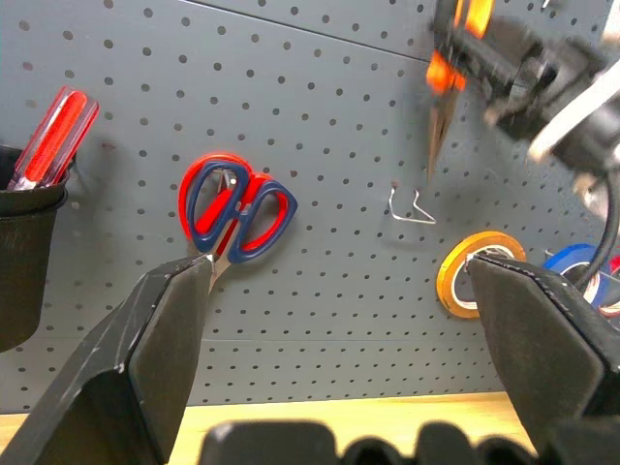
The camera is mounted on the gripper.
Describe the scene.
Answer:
A grey pegboard holds scissors, rolls of colored tape, a black cup and other tools, with a light wooden surface below it. Dark gripper fingers reach in from the lower left and right. Some blurry black and orange items hang at the upper right.
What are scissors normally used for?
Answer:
They are used for cutting materials such as paper, tape or string.
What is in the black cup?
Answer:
A clear and red handled tool
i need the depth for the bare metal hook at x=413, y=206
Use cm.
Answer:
38
